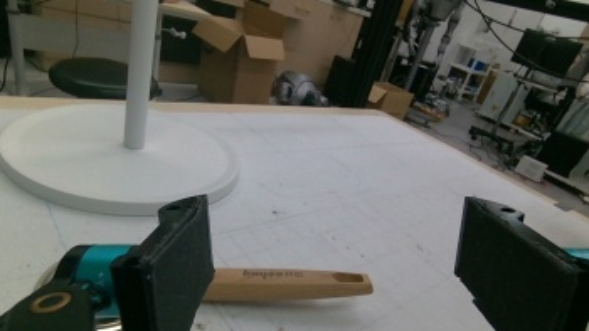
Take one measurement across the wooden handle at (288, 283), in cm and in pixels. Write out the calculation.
Real span ≈ 1.9 cm
Opposite edges: (288, 269), (288, 299)
Span in pixels = 299 - 269 = 30 px
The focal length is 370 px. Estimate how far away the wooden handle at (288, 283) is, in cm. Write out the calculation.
Distance from the camera = focal length · real span / span in pixels = 370 · 1.9 / 30 = 23.4 cm
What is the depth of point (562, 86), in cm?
346.6
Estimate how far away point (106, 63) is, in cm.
127.0
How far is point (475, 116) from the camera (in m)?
4.911
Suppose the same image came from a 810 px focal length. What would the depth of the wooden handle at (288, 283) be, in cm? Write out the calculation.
Distance from the camera = focal length · real span / span in pixels = 810 · 1.9 / 30 = 51.3 cm
